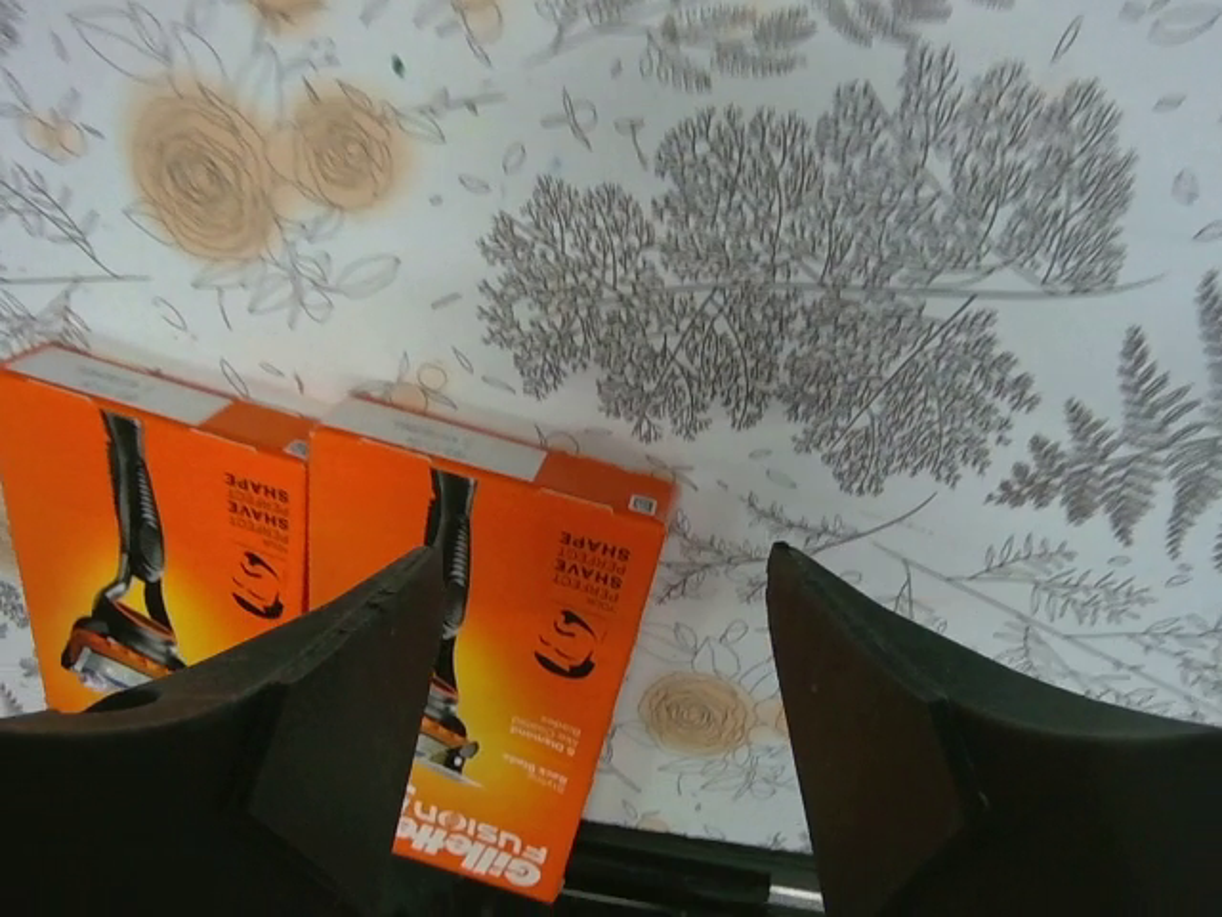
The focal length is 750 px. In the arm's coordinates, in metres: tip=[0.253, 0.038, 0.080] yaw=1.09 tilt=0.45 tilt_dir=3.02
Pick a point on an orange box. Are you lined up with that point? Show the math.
Orange box: pixel (155, 491)
Spot straight below the gripper: (649, 430)
Offset right in the image ≈ -0.144 m
Offset up in the image ≈ -0.020 m
Image right, in the arm's axes = (cos(yaw), sin(yaw)) = (cos(1.09), sin(1.09)) = (0.462, 0.887)
Image up, in the arm's axes = (-sin(yaw), cos(yaw)) = (-0.887, 0.462)
Move = offset right × image right + offset up × image up = -0.144 × (0.462, 0.887) + (-0.020) × (-0.887, 0.462) = (-0.049, -0.137) m
Target = tip + move = (0.253, 0.038) + (-0.049, -0.137) = (0.204, -0.099) m
Distance to move = √((-0.049)² + (-0.137)²) = 0.145 m
Lined up (within 0.02 m)? 0.145 ≥ 0.02, so no
